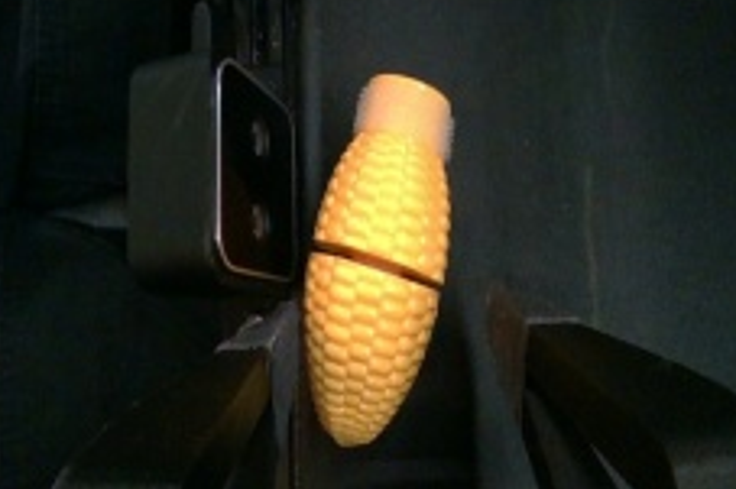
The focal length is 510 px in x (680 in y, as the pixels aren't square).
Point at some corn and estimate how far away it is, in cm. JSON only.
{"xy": [377, 270], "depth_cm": 13.4}
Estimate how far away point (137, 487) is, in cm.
7.2
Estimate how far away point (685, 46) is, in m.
0.175
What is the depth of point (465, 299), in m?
0.173
